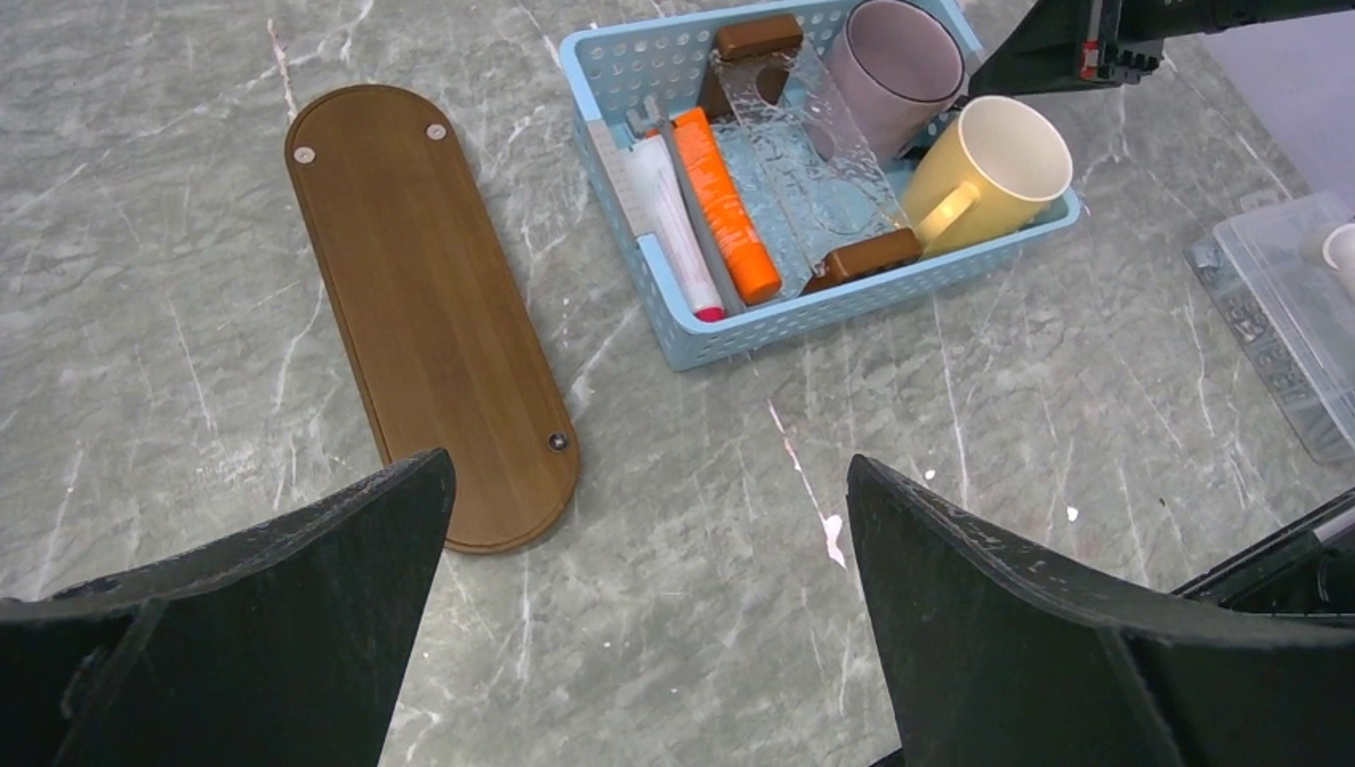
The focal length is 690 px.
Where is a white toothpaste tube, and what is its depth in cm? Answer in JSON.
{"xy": [675, 224], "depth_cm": 45.2}
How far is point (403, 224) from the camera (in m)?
0.410
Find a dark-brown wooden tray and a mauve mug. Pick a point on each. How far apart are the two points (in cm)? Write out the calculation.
Dark-brown wooden tray: pixel (419, 294), depth: about 39.8 cm
Mauve mug: pixel (900, 66), depth: about 48.0 cm
Difference across the image: about 35.0 cm
Depth difference = 48.0 - 39.8 = 8.2 cm
Straight-line distance = sqrt(difference across the image^2 + depth difference^2) = sqrt(35.0^2 + 8.2^2) = 35.9 cm
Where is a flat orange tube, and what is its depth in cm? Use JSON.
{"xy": [726, 206], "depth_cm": 45.8}
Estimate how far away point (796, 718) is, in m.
0.386
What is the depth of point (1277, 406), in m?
0.537
